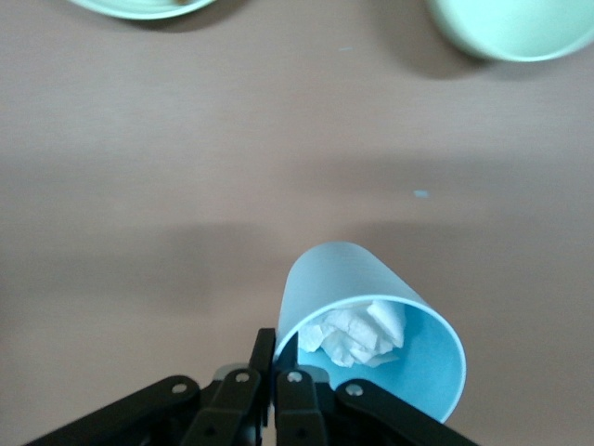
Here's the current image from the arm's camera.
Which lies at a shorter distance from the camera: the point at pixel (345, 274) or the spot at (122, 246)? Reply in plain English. The point at pixel (345, 274) is in front.
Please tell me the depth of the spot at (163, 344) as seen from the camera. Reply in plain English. It's about 33.4 cm away.
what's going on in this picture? a black gripper is at the rim of a light blue cup with crumpled white paper or tissue inside, on a greyish-beige surface with parts of two pale green dishes at the top edge.
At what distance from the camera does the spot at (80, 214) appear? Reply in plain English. Estimated at 30.2 cm.
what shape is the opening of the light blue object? round
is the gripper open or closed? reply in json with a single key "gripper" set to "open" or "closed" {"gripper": "closed"}
